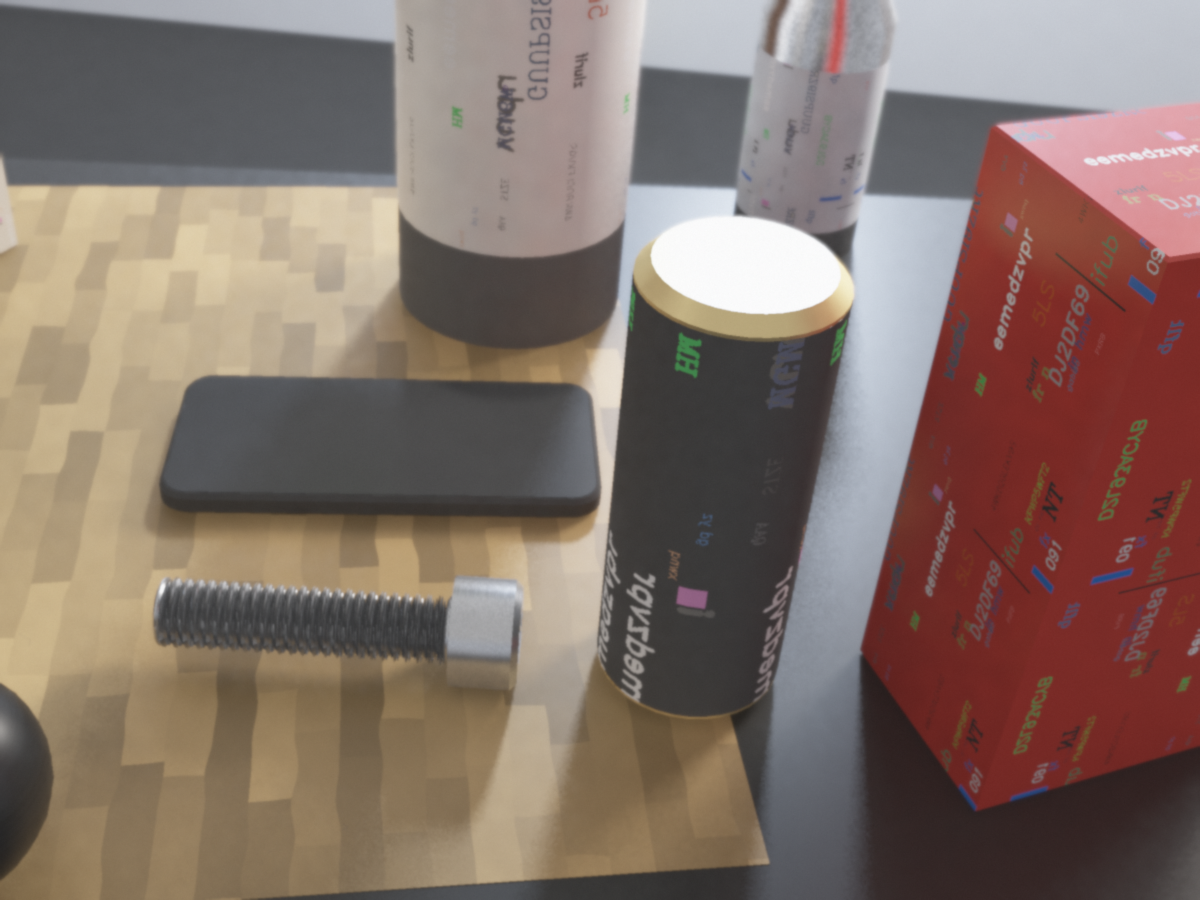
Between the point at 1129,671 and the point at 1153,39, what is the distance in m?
2.749

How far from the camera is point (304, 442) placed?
0.484 meters

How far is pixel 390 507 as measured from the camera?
46.6 cm

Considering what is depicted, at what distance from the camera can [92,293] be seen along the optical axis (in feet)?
1.845

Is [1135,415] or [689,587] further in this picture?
[689,587]

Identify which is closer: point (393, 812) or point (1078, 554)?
point (1078, 554)

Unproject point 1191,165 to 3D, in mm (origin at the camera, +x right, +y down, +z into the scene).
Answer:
(131, -63, 323)

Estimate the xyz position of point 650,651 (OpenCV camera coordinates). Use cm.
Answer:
(1.4, 5.4, 39.3)

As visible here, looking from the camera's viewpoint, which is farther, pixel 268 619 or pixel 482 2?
pixel 482 2

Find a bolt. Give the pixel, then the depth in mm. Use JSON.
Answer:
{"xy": [354, 624], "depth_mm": 401}

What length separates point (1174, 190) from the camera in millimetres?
312

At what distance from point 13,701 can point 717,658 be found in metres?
0.176

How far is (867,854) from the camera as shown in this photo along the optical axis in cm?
37.7

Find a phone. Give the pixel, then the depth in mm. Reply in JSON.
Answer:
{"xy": [383, 447], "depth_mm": 485}

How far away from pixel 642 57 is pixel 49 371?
252.8 centimetres

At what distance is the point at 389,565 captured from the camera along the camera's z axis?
45.1cm

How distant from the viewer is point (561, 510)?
1.547 feet

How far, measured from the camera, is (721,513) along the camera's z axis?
1.178 ft

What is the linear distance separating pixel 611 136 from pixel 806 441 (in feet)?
0.661
